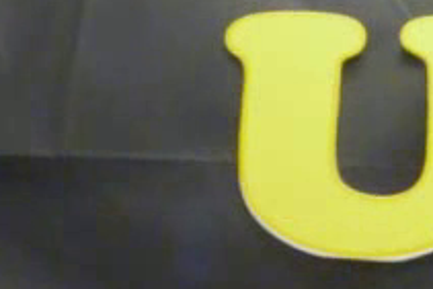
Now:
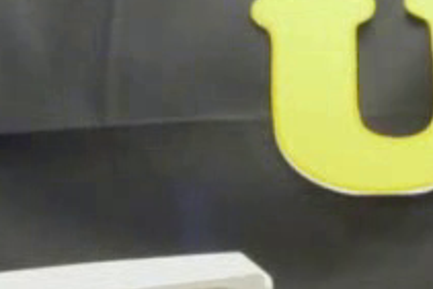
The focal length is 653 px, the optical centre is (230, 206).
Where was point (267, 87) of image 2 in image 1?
[237, 126]
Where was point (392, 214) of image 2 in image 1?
[366, 279]
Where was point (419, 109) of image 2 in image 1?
[406, 163]
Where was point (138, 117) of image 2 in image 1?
[97, 149]
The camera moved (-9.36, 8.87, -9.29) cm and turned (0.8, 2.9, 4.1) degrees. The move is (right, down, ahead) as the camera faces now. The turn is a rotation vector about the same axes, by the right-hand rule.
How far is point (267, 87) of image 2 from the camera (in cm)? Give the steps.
Match in image 1: (237, 126)
Lens distortion: too large to triangulate
Estimated depth ≈ 91.9 cm
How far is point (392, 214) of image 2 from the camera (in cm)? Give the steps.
Match in image 1: (366, 279)
Lens distortion: too large to triangulate
Estimated depth ≈ 87.3 cm
